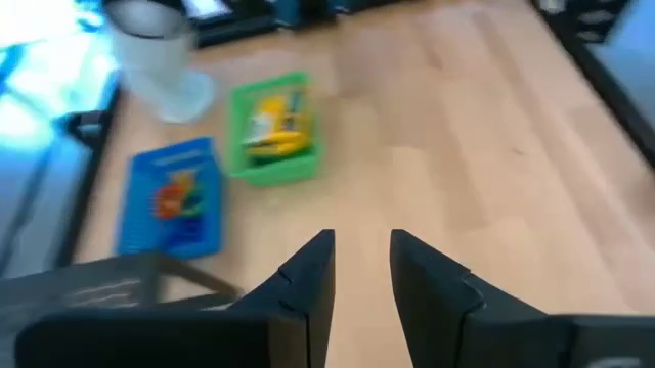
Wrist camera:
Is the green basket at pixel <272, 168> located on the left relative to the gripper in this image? Yes
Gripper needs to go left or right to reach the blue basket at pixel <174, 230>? Left
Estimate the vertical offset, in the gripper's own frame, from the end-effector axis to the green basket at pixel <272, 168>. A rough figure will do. 6 cm down
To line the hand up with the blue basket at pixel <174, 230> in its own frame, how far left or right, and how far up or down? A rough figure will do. 21 cm left and 14 cm down
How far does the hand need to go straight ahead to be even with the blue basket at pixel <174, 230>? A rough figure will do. 27 cm
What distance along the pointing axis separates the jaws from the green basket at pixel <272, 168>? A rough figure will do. 28 cm
